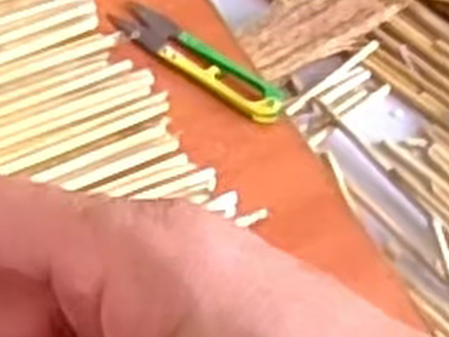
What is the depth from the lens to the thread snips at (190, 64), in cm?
65.8
